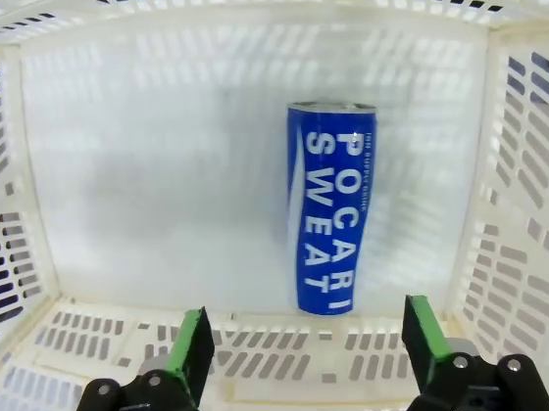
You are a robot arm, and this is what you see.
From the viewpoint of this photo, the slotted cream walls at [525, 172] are 170mm away.
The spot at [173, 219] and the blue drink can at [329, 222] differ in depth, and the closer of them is the blue drink can at [329, 222].
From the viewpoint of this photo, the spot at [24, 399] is 178mm away.
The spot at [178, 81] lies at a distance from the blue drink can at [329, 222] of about 134mm.
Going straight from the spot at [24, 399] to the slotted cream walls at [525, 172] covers 360mm.
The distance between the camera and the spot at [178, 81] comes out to 221mm.
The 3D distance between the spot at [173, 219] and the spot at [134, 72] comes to 110mm.
